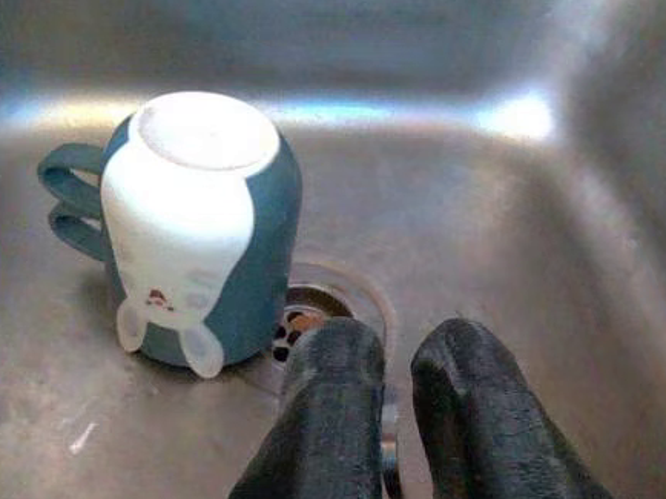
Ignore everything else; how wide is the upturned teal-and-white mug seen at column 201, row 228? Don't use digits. nine centimetres
